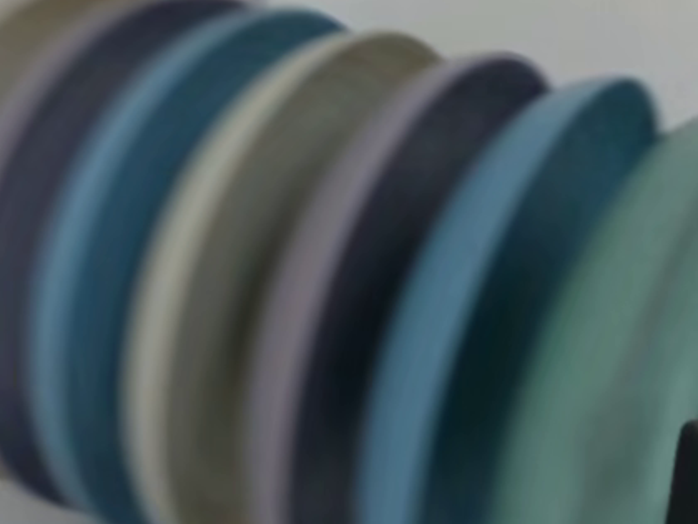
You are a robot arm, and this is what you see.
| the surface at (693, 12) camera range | 42.9 cm. |
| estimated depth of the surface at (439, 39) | 47.0 cm. |
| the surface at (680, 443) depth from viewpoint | 12.3 cm. |
